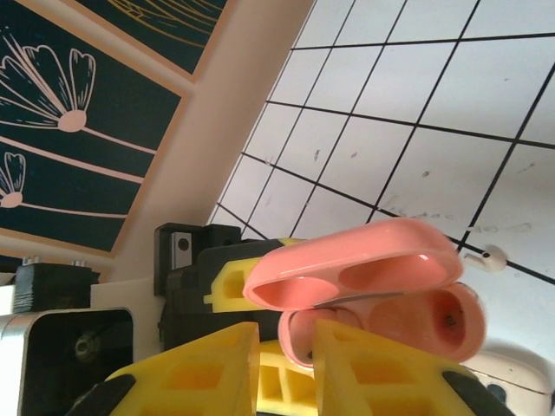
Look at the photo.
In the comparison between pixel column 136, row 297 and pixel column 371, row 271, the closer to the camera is pixel column 371, row 271.
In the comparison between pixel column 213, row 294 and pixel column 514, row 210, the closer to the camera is pixel column 213, row 294.
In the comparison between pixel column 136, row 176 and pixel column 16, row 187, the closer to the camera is pixel column 16, row 187.
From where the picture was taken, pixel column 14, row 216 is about 518 mm away.
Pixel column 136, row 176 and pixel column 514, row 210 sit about 549 mm from each other.
